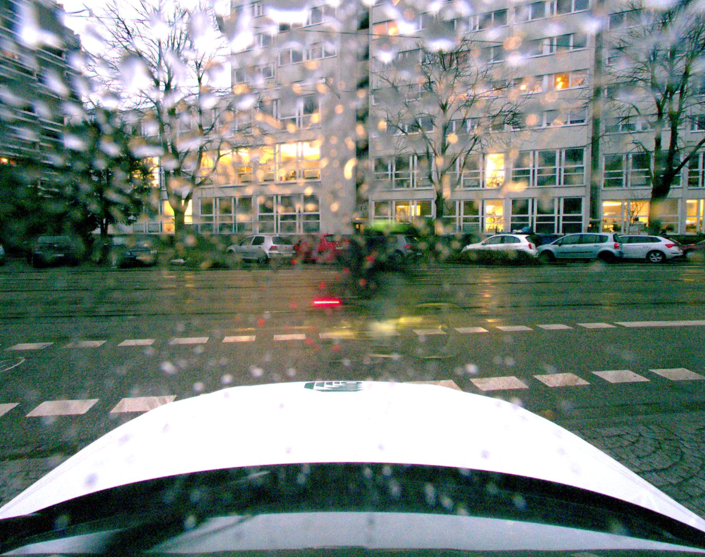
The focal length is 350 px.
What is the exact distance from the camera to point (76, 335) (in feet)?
17.0

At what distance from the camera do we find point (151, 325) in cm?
569

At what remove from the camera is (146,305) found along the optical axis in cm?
703

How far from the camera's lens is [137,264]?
14509 millimetres

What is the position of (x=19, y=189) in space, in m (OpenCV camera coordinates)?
(-35.82, -9.31, 34.86)

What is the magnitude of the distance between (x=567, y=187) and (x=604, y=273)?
1752 centimetres

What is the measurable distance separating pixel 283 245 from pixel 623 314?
12700mm

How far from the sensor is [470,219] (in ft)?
98.9

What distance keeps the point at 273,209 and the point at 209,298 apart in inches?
850

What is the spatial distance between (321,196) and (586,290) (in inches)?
706

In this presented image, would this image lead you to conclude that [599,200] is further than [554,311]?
Yes

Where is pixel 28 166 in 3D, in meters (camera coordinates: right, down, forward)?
(-42.51, -14.34, 42.36)

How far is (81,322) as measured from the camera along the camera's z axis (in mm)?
5708

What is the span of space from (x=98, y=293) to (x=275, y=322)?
5.29 m

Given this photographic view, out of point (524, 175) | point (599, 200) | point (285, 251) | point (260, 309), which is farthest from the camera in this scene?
point (599, 200)

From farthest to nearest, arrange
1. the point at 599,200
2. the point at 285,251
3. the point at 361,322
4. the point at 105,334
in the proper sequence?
the point at 599,200
the point at 285,251
the point at 105,334
the point at 361,322

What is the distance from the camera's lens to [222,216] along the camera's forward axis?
3018 centimetres

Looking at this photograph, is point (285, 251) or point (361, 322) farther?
point (285, 251)

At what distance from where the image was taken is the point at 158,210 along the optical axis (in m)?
28.6

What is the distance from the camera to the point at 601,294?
355 inches

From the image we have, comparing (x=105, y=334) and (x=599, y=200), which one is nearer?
(x=105, y=334)

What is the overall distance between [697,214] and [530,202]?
46.1 feet

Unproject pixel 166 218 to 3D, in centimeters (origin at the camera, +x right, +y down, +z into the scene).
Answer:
(-1613, -506, 2926)
